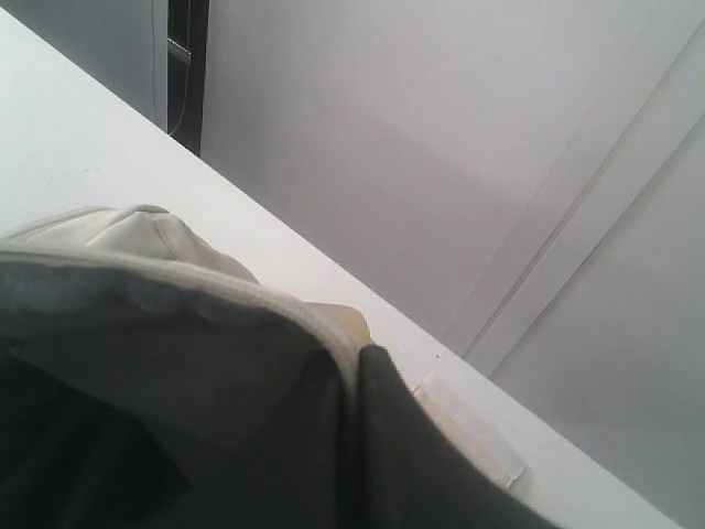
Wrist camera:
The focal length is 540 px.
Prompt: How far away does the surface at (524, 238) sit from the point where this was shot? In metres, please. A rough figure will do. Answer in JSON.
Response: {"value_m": 0.81}

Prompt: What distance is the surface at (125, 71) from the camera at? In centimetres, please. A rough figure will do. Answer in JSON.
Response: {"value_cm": 112}

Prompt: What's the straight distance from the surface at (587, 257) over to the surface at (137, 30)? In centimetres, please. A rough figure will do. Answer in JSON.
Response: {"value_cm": 89}

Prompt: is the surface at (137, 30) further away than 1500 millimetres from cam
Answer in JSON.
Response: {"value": false}

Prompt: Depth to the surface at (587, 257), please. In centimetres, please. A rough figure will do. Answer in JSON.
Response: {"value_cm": 76}

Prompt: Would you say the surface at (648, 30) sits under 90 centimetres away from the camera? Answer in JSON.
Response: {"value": true}

